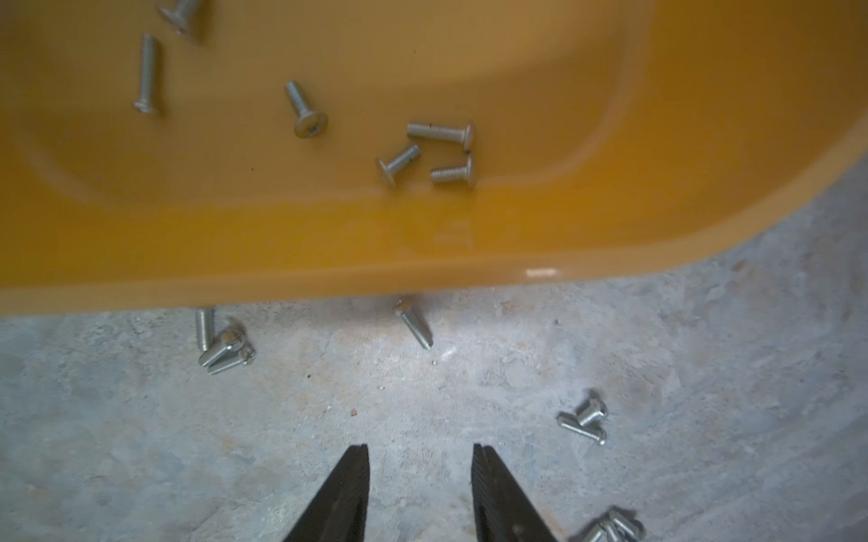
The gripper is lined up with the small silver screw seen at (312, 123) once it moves 3.8 cm to the left and 8.6 cm up.
